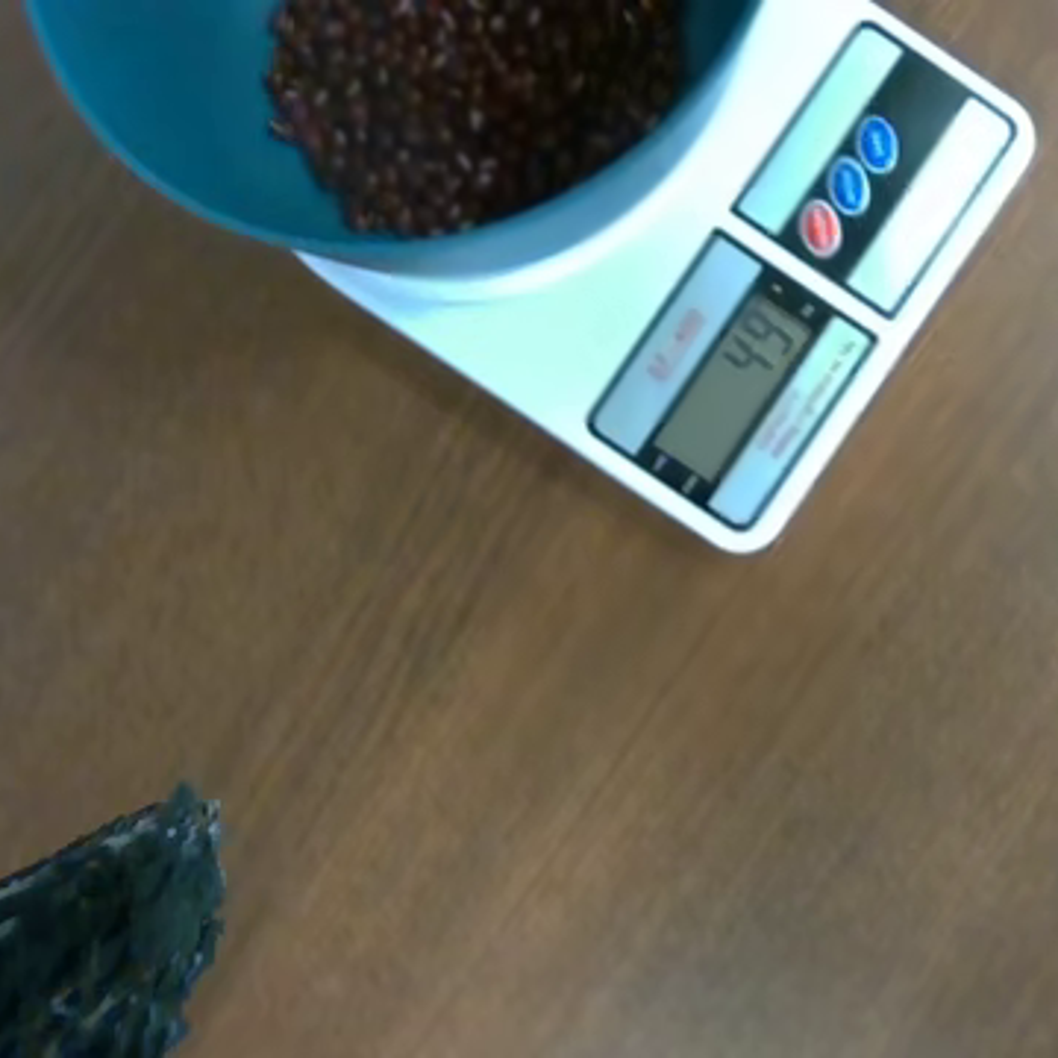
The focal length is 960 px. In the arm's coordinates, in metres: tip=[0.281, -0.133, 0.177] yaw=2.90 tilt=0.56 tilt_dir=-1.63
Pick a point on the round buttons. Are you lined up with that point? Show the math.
Round buttons: pixel (827, 224)
Where the gripper would land: (744, 704)
Offset right in the image ≈ 0.024 m
Offset up in the image ≈ 0.137 m
Image right, in the arm's axes = (cos(yaw), sin(yaw)) = (cos(2.90), sin(2.90)) = (-0.971, 0.239)
Image up, in the arm's axes = (-sin(yaw), cos(yaw)) = (-0.239, -0.971)
Move = offset right * image right + offset up * image up = 0.024 * (-0.971, 0.239) + 0.137 * (-0.239, -0.971) = (-0.056, -0.127) m
Target = tip + move = (0.281, -0.133) + (-0.056, -0.127) = (0.225, -0.260) m
Distance to move = sqrt((-0.056)^2 + (-0.127)^2) = 0.139 m
Lined up (within 0.02 m)? 0.139 >= 0.02, so no
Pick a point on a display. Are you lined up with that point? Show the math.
Display: pixel (745, 360)
Where the gripper would land: (744, 704)
Offset right in the image ≈ 0.001 m
Offset up in the image ≈ 0.098 m
Image right, in the arm's axes = (cos(yaw), sin(yaw)) = (cos(2.90), sin(2.90)) = (-0.971, 0.239)
Image up, in the arm's axes = (-sin(yaw), cos(yaw)) = (-0.239, -0.971)
Move = offset right * image right + offset up * image up = 0.001 * (-0.971, 0.239) + 0.098 * (-0.239, -0.971) = (-0.024, -0.095) m
Target = tip + move = (0.281, -0.133) + (-0.024, -0.095) = (0.257, -0.228) m
Distance to move = sqrt((-0.024)^2 + (-0.095)^2) = 0.098 m
Lined up (within 0.02 m)? 0.098 >= 0.02, so no
